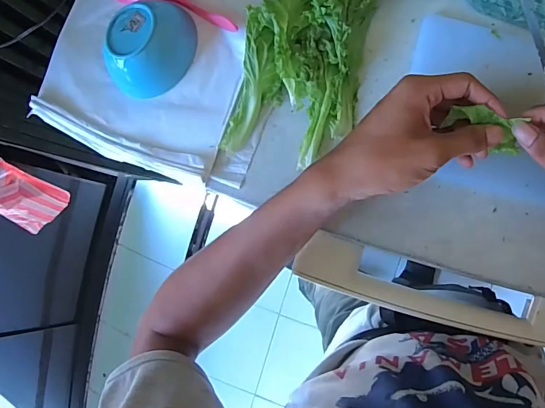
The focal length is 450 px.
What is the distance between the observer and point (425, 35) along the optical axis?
13.97 inches

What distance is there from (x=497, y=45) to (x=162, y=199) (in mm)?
1396

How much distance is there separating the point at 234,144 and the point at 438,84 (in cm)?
18.8

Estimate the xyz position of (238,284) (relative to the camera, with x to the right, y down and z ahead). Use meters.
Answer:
(-0.028, 0.064, 0.349)

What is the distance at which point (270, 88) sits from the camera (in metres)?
0.385

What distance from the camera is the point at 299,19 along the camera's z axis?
35.3 centimetres

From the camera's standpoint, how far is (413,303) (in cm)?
38.9

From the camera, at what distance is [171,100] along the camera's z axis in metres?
0.419

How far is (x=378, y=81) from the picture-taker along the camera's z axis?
37.4 centimetres

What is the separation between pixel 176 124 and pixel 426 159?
9.55 inches

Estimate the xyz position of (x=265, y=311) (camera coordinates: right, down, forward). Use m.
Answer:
(-0.032, 0.346, 1.412)

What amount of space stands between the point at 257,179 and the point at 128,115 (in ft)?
0.503

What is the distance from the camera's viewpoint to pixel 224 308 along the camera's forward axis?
360mm

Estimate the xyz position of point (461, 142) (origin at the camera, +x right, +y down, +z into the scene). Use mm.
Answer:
(127, -41, 278)

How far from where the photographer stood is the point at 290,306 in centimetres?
139.1

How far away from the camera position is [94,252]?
1.439 meters

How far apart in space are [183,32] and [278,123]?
0.455ft

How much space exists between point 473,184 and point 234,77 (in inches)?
9.37
